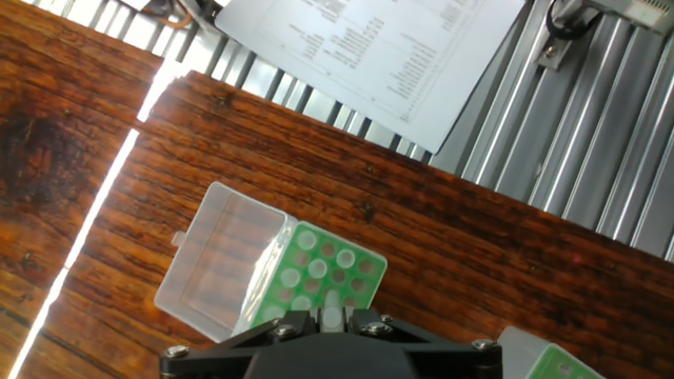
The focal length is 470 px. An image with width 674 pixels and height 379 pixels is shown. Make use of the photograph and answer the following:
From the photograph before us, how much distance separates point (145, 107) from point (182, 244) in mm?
211

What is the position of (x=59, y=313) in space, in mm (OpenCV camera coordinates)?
(-322, 147, 547)

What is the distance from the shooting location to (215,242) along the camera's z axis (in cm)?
48.3

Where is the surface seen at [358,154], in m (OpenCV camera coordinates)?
(0.021, -0.036, 0.553)

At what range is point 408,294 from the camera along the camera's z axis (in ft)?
1.74

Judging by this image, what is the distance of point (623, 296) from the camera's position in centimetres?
51.8

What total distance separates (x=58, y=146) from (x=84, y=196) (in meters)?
0.07

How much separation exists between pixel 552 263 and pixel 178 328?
1.388 ft

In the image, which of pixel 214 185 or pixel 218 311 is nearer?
pixel 214 185

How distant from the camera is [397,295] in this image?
53.1cm

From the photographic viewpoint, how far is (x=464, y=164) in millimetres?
547

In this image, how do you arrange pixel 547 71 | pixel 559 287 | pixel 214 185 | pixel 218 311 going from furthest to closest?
pixel 547 71 → pixel 559 287 → pixel 218 311 → pixel 214 185

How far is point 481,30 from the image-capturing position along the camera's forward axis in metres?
0.56

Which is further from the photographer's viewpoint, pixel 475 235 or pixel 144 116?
pixel 144 116

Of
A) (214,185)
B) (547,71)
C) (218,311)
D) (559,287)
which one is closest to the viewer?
(214,185)

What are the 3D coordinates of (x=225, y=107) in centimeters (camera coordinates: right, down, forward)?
(-13.7, -9.2, 56.8)

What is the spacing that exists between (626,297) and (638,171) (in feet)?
0.46

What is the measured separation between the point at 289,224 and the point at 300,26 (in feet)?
0.90

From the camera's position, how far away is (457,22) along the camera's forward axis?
56.6cm

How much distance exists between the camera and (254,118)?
0.56 metres

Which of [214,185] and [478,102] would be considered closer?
[214,185]

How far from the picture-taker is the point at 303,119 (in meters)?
0.56

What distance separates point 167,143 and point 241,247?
16.8 cm
